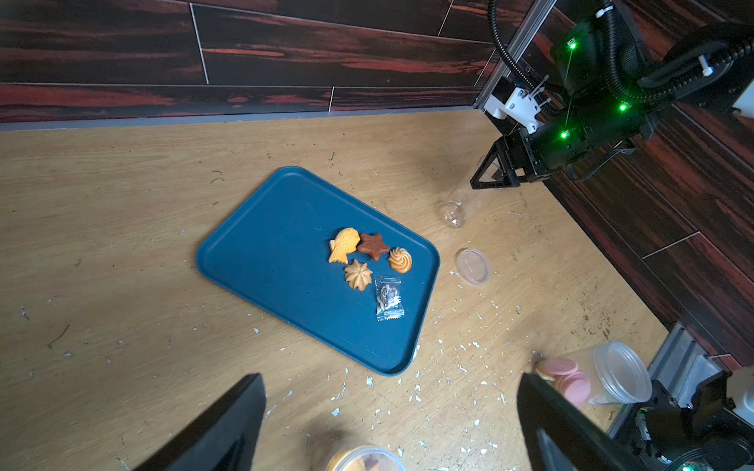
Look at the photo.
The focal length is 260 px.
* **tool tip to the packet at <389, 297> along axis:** 24.3 centimeters
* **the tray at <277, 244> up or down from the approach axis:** down
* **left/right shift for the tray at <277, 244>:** left by 15.8 centimeters
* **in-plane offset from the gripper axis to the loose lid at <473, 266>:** right by 16.2 centimeters / down by 17.5 centimeters
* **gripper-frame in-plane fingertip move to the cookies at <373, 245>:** left by 1.9 centimeters / down by 11.0 centimeters
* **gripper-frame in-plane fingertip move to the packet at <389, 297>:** right by 0.5 centimeters / down by 15.7 centimeters
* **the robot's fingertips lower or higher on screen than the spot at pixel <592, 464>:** higher
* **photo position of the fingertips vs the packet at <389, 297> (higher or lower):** lower
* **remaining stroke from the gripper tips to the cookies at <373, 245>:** 30.4 centimeters
